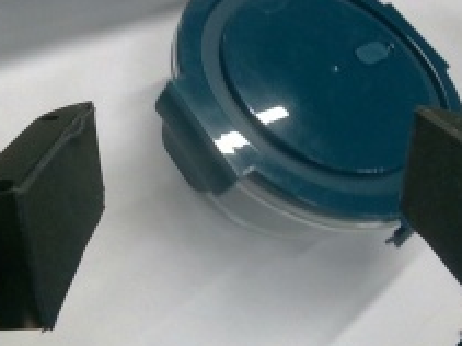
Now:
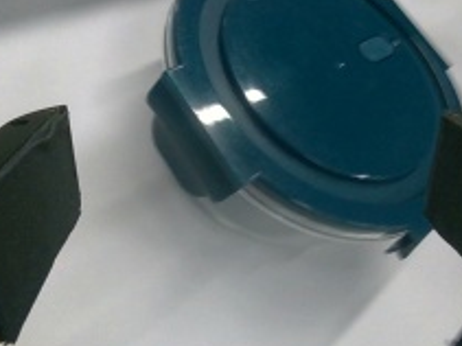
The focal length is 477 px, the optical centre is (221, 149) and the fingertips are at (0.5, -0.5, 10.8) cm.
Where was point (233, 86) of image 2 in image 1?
[231, 92]
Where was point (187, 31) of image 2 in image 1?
[189, 45]
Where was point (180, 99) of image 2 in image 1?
[183, 105]
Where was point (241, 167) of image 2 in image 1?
[238, 163]
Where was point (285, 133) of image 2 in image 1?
[280, 132]
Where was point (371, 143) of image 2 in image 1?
[364, 139]
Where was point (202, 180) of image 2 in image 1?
[203, 176]
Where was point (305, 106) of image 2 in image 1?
[300, 107]
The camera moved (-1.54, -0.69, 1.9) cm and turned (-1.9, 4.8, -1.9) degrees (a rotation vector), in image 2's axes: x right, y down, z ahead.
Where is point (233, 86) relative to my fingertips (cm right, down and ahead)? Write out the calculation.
Match in image 1: (231, 92)
Lens distortion: small
Corrected for the turn = (231, 92) rotated by (1.9, -4.8, 1.9) degrees = (193, 75)
Parallax in x = 193 − 233 = -40 px
Pixels from centre = 193 − 221 = -28 px
Depth = (focal length × move right − pixels from centre × move ahead) ÷ parallax = (477 × (-1.54) − (-28) × 1.9) ÷ (-40) = (-734.58 − (-53.2)) ÷ (-40) = -681.38 ÷ (-40) = 17.0 cm
Right of the camera = (x − centre x) × depth ÷ focal length = (233 − 221) × 17.0 ÷ 477 = 0.4 cm
Down from the camera = (y − centre y) × depth ÷ focal length = (86 − 149) × 17.0 ÷ 477 = -2.2 cm
From the fingertips = (right, down, depth) − fingertips = (0.4, -2.2, 17.0) − (0.5, -0.5, 10.8) = (-0.1, -1.7, 6.2) cm
Between the fingers? no
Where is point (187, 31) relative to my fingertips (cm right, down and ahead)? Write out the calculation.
Match in image 1: (189, 45)
Lens distortion: small
Corrected for the turn = (189, 45) rotated by (1.9, -4.8, 1.9) degrees = (152, 26)
Parallax in x = 152 − 187 = -35 px
Pixels from centre = 152 − 221 = -69 px
Depth = (focal length × move right − pixels from centre × move ahead) ÷ parallax = (477 × (-1.54) − (-69) × 1.9) ÷ (-35) = (-734.58 − (-131.1)) ÷ (-35) = -603.48 ÷ (-35) = 17.2 cm
Right of the camera = (x − centre x) × depth ÷ focal length = (187 − 221) × 17.2 ÷ 477 = -1.2 cm
Down from the camera = (y − centre y) × depth ÷ focal length = (31 − 149) × 17.2 ÷ 477 = -4.3 cm
From the fingertips = (right, down, depth) − fingertips = (-1.2, -4.3, 17.2) − (0.5, -0.5, 10.8) = (-1.7, -3.8, 6.4) cm
Between the fingers? no
